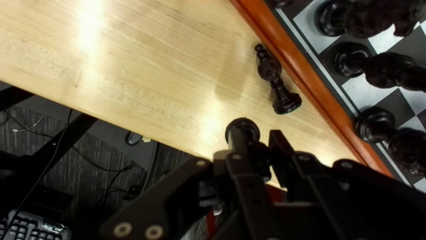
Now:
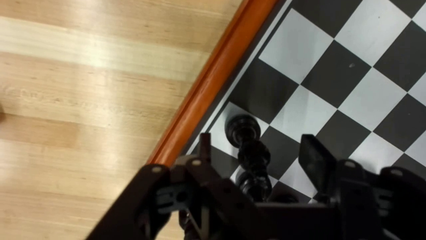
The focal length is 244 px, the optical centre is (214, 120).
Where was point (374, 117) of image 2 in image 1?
out of view
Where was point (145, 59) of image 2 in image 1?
out of view
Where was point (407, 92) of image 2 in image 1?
out of view
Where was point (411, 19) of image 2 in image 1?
out of view
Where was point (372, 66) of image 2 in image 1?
out of view
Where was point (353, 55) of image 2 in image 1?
out of view
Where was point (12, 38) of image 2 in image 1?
out of view
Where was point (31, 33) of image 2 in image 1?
out of view
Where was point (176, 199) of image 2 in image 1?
on the gripper
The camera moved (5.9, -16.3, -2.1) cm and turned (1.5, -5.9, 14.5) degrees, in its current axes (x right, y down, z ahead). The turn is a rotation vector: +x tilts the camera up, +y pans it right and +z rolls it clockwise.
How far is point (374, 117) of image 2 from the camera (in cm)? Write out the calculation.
Same point in image 1: out of view, so can't triangulate
Estimated depth ~ 20.1 cm
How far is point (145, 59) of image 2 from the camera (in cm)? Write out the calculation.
Same point in image 1: out of view, so can't triangulate
Estimated depth ~ 19.8 cm
